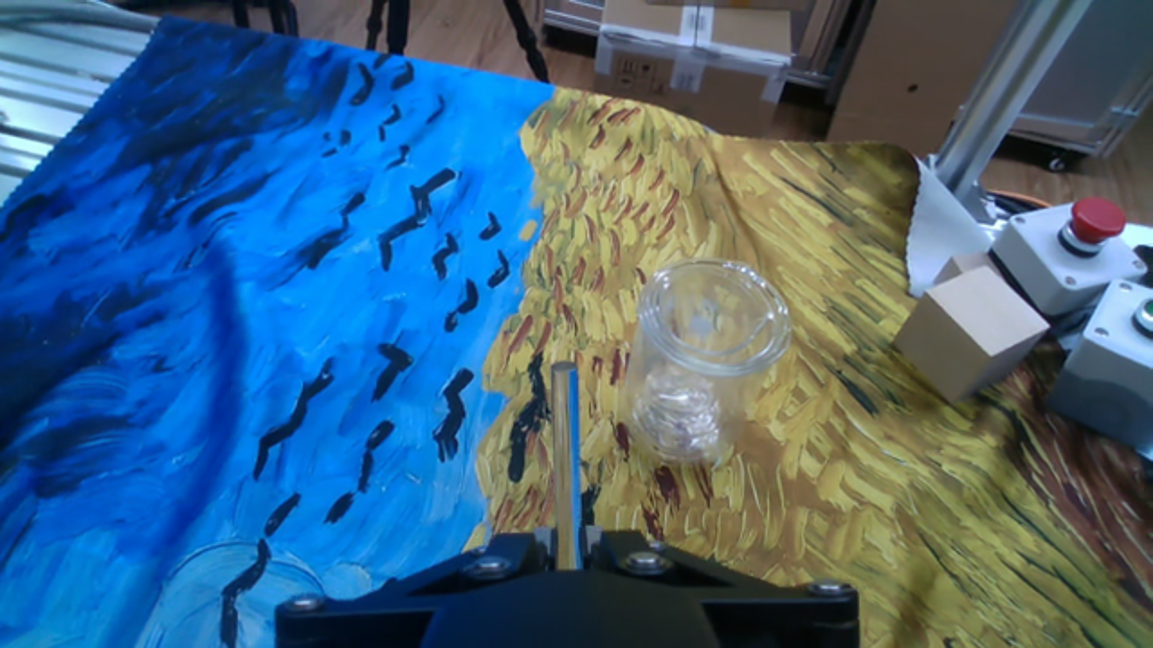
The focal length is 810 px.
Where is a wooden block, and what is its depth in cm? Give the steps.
Location: (968, 333)
Opposite edges: (922, 374), (1010, 286)
Span in pixels = √((1010 - 922)² + (374 - 286)²) = 124 px
Physical span ≈ 8.1 cm
Depth = focal length × physical span / span in pixels = 810 × 8.1 / 124 = 52.9 cm
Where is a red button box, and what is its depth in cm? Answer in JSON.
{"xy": [1067, 243], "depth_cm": 56.4}
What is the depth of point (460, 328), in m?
0.555
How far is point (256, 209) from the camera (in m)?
0.603
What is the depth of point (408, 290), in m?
0.570
